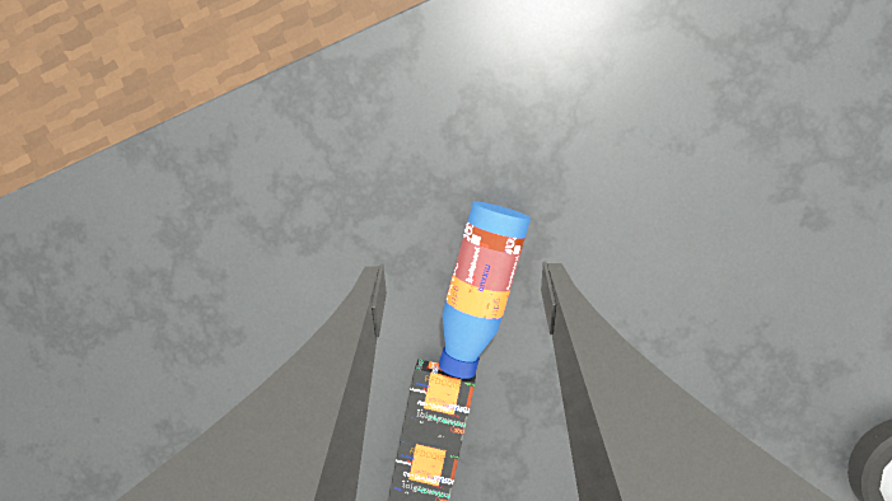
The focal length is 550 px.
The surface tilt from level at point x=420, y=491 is 0°.
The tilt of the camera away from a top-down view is 13°.
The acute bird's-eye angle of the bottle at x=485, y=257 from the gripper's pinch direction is 74°.
